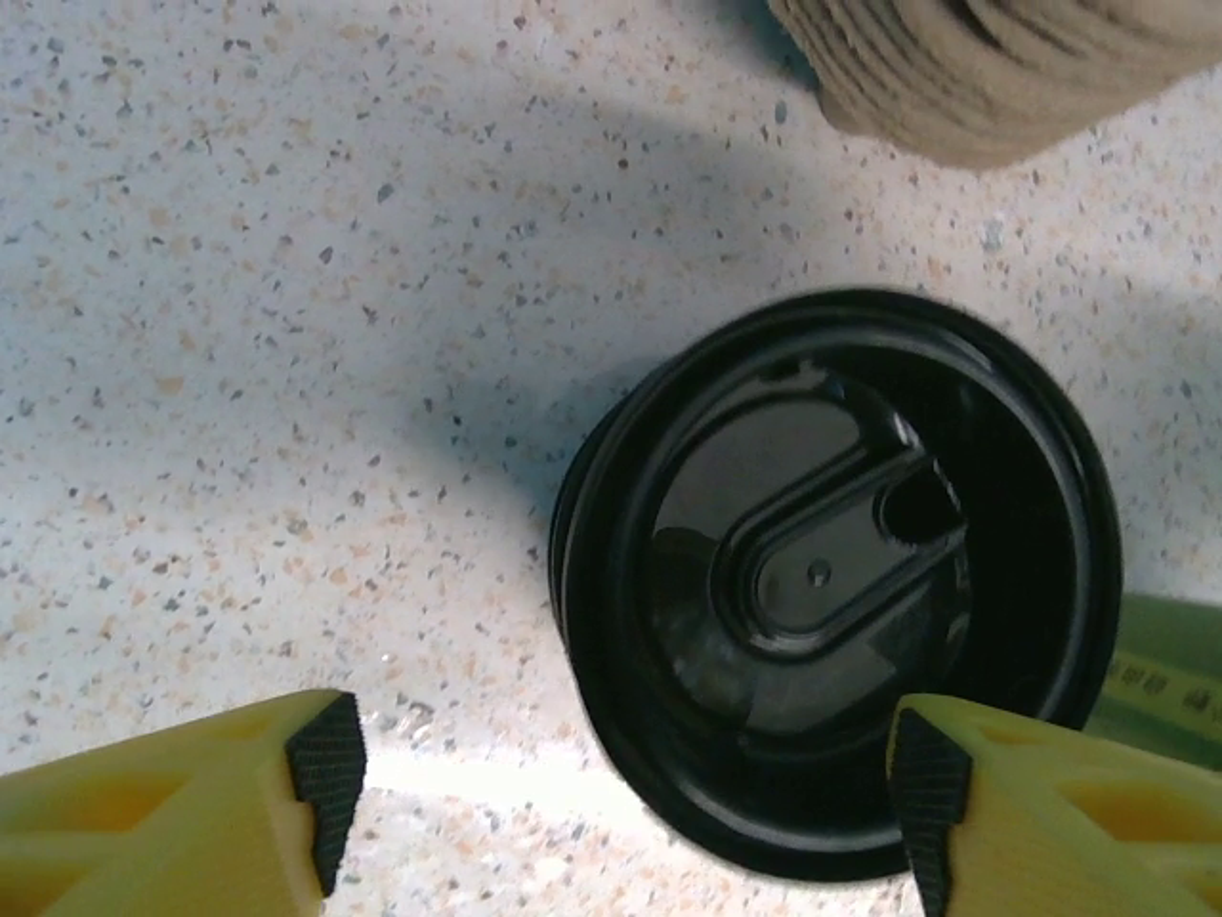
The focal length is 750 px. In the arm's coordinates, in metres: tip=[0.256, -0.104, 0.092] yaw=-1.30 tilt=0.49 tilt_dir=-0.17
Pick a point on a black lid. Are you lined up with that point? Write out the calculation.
Black lid: pixel (846, 511)
Going straight down, the gripper lands at: (602, 697)
Error right in the picture ≈ 0.045 m
Error up in the picture ≈ 0.024 m
Picture right, in the arm's axes = (cos(yaw), sin(yaw)) = (cos(-1.30), sin(-1.30)) = (0.267, -0.964)
Picture up, in the arm's axes = (-sin(yaw), cos(yaw)) = (0.964, 0.267)
Move = error right · picture right + error up · picture up = 0.045 · (0.267, -0.964) + 0.024 · (0.964, 0.267) = (0.035, -0.037) m
New position = tip + move = (0.256, -0.104) + (0.035, -0.037) = (0.291, -0.141) m
Distance to move = √(0.035² + (-0.037)²) = 0.051 m
Lined up (within 0.02 m)? 0.051 ≥ 0.02, so no
